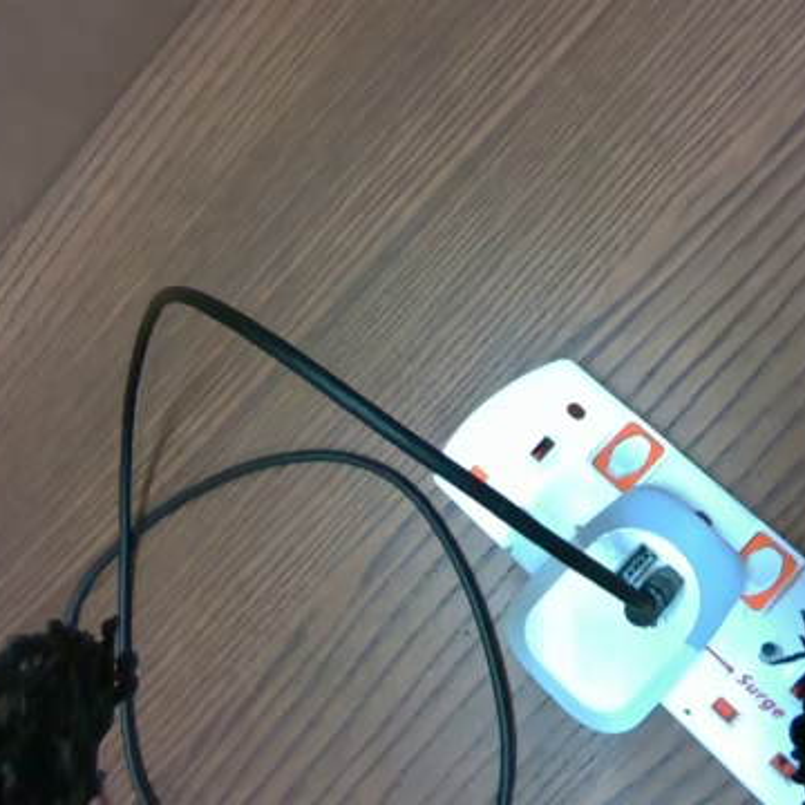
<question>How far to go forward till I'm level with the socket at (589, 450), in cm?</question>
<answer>14.6</answer>
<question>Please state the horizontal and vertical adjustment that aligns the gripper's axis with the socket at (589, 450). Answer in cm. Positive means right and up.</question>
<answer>[4.1, -4.7]</answer>
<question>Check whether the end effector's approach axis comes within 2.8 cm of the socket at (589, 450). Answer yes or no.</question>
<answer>no</answer>
